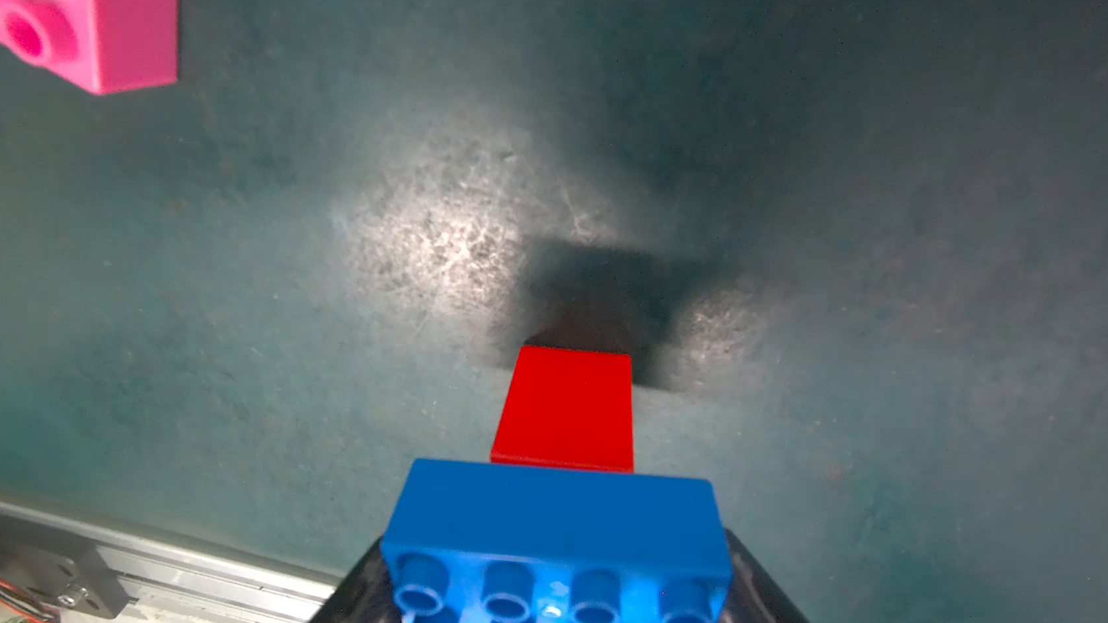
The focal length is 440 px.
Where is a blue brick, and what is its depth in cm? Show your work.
Pixel: (508, 543)
Endpoints: (383, 554), (730, 581)
Span in the image = √((730 - 383)² + (581 - 554)²) = 348 px
Physical span ≈ 5.6 cm
Distance from the camera = focal length · physical span / span in the image = 440 · 5.6 / 348 = 7.1 cm
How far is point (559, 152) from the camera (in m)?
0.102
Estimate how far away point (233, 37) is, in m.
0.101
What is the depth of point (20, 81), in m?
0.114
